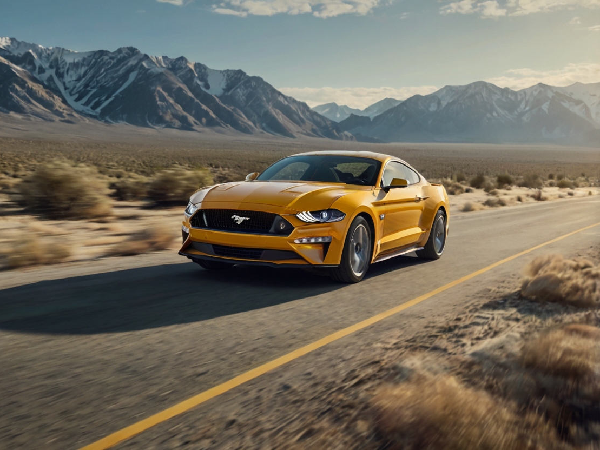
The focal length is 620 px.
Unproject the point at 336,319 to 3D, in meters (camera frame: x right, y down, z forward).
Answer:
(0.33, 0.86, 5.59)

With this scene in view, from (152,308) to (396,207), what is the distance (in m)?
3.65

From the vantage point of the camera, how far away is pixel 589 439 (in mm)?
3008

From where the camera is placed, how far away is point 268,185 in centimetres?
733

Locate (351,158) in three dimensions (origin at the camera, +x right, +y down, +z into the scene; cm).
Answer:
(69, -89, 830)

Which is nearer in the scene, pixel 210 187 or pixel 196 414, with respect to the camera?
pixel 196 414

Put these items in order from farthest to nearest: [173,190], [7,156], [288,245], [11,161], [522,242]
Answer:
1. [7,156]
2. [11,161]
3. [173,190]
4. [522,242]
5. [288,245]

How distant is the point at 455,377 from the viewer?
155 inches

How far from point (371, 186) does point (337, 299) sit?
1.85 meters

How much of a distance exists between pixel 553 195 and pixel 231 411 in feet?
111

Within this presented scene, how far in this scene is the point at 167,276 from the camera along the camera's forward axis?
24.0 ft

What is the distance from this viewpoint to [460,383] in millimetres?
3819

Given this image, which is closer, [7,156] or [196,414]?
[196,414]

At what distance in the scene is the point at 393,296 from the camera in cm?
670

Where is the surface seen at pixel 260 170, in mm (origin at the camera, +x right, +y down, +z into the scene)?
(-3171, -4367, 49467)

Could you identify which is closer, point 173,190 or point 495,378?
point 495,378

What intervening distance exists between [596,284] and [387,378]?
3651mm

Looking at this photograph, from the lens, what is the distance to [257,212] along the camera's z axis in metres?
6.59

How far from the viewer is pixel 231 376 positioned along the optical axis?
4.01 m

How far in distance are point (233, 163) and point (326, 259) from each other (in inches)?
2411

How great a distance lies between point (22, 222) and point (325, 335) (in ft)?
30.3

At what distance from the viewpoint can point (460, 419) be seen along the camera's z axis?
10.3ft

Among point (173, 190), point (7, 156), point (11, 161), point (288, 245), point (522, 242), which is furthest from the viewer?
point (7, 156)
